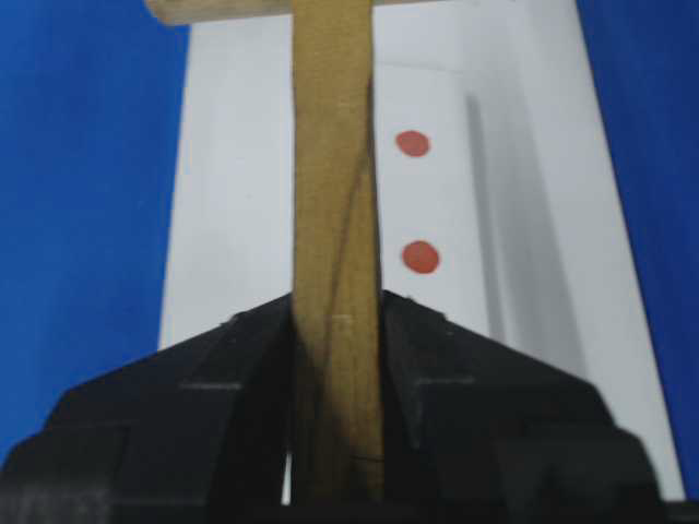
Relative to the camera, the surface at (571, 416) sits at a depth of 0.08 metres.
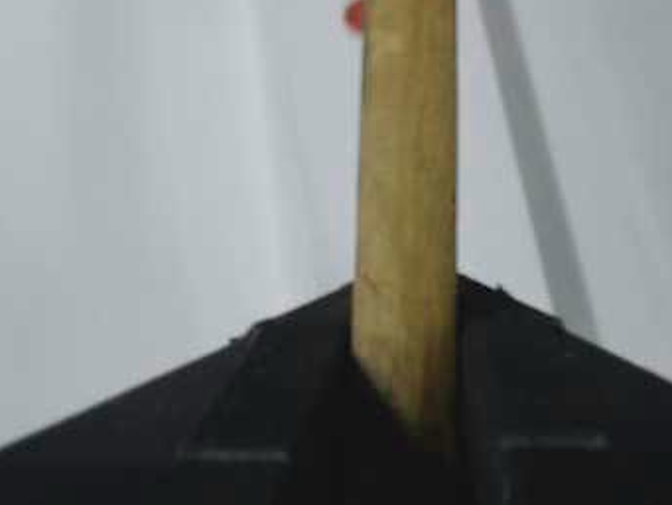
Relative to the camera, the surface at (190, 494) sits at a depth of 0.08 metres.
